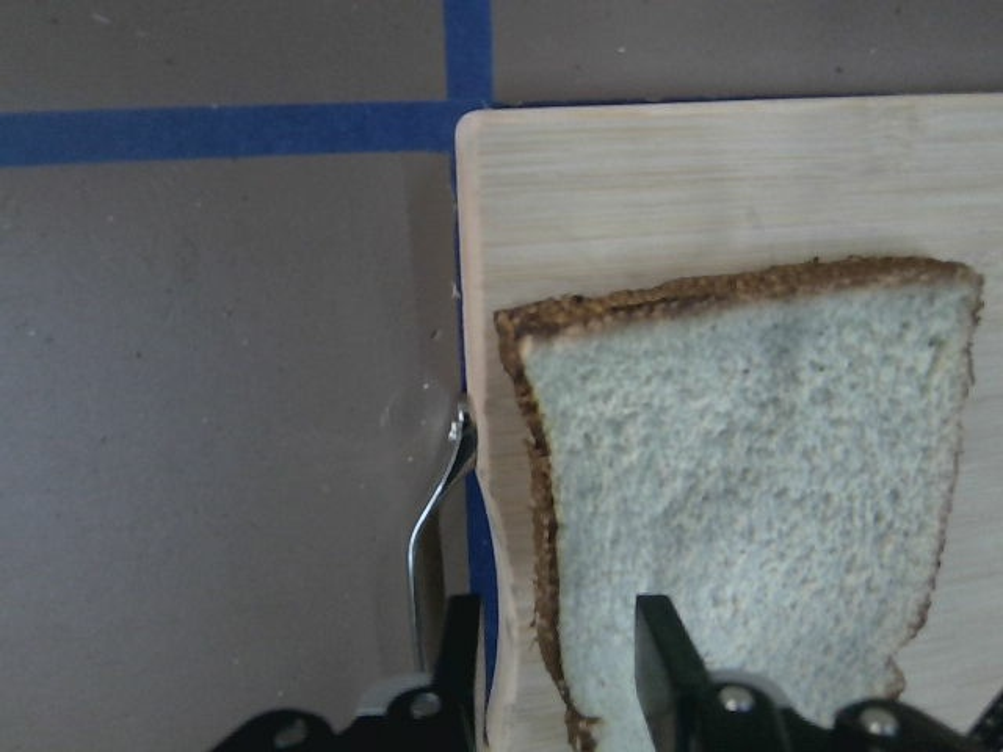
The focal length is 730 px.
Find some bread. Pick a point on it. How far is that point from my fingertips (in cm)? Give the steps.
Where the fingertips would meet: at (558, 638), depth ≈ 16.0 cm
Bread: at (753, 502), depth ≈ 16.8 cm
Forward = object depth − fingertip depth = 16.8 − 16.0 = 0.8 cm
Right of the fingertips ≈ 4.5 cm
Down from the fingertips ≈ -2.9 cm
Total distance = √(forward² + right² + down²) = √(0.8² + 4.5² + (-2.9)²) = 5.4 cm
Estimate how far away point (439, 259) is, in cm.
16.5
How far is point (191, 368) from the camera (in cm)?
16.2
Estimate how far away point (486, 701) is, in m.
0.205
